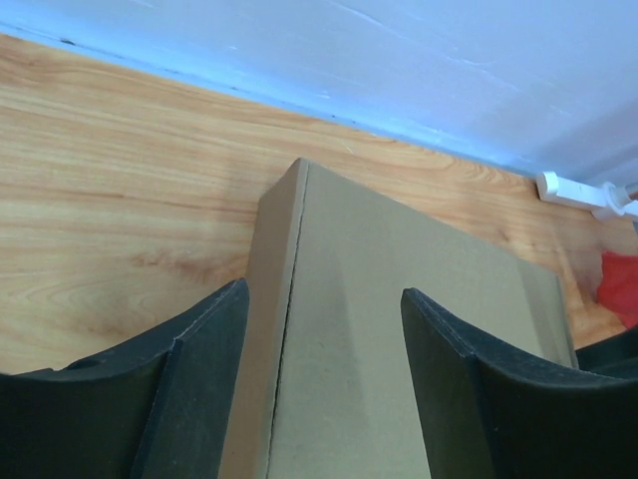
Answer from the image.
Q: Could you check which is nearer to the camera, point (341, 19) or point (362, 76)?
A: Point (341, 19).
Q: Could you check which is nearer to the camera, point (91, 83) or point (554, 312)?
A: Point (91, 83).
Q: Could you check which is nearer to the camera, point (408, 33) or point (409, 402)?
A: Point (409, 402).
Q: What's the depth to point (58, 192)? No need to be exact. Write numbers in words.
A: Twenty-one centimetres.
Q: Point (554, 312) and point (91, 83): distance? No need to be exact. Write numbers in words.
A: Thirty-eight centimetres.
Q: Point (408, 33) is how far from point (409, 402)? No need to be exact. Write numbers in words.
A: Twenty-five centimetres.
